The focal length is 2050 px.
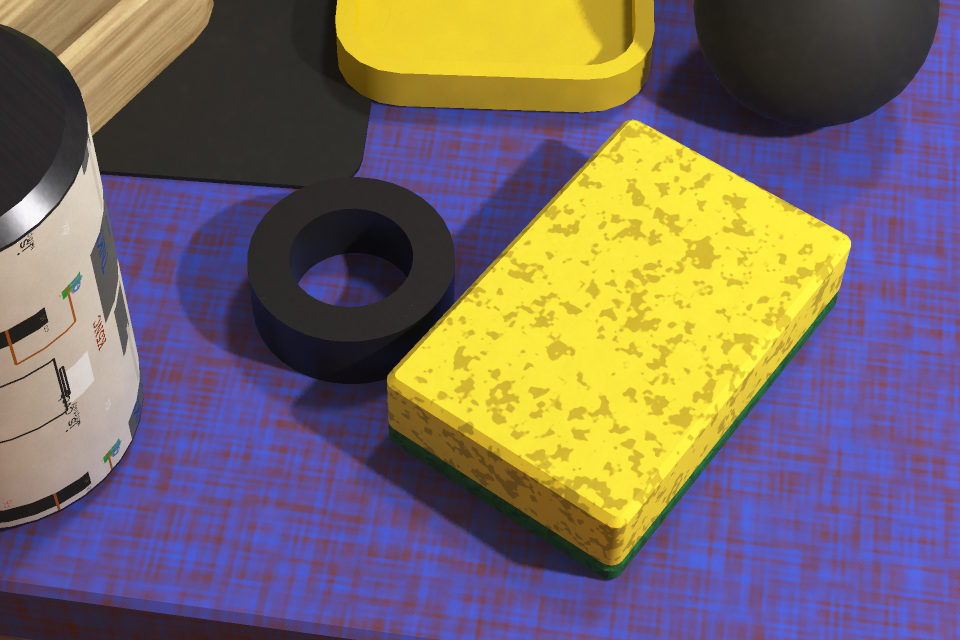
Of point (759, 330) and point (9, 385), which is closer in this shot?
point (9, 385)

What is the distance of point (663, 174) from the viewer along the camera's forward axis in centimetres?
53.6

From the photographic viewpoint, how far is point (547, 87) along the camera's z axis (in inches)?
22.63

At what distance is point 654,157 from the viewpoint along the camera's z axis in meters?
0.539

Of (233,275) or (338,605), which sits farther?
(233,275)

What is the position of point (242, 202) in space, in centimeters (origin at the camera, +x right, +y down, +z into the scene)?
(-6.5, -3.2, 56.4)

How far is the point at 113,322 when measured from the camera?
47.8 centimetres

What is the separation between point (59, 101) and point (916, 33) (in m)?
0.232

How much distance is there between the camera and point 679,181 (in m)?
0.535

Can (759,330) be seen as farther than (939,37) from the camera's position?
No

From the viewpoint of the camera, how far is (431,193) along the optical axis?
1.859 feet

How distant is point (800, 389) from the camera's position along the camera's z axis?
20.88 inches

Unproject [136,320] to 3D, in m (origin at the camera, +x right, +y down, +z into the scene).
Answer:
(-0.090, 0.000, 0.540)

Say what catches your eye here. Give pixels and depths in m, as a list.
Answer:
- sponge (616, 345): 0.504 m

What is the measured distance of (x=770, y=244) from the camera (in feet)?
1.715

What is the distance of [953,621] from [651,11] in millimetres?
198

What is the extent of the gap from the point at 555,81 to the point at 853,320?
4.20 inches

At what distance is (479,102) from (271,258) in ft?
0.287
